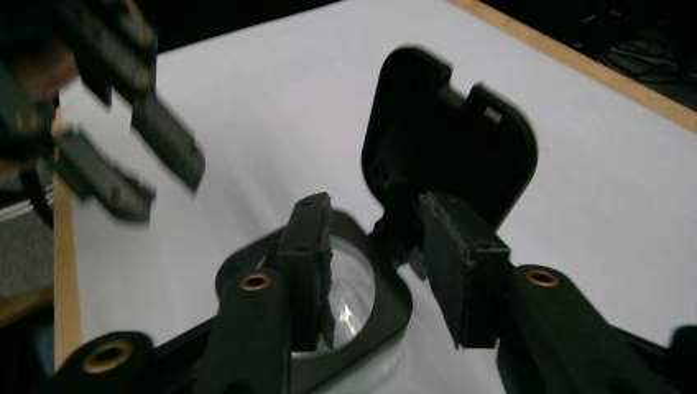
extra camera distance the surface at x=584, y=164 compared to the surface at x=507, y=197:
18.4 centimeters.
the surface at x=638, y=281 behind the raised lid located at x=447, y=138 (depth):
10.6 centimeters.
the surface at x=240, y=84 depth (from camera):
39.8 centimeters.
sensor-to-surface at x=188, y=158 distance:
14.5 centimeters.
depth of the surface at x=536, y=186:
29.4 centimeters.
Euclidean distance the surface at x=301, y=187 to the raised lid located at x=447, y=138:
18.7 centimeters.
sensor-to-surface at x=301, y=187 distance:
30.4 centimeters.
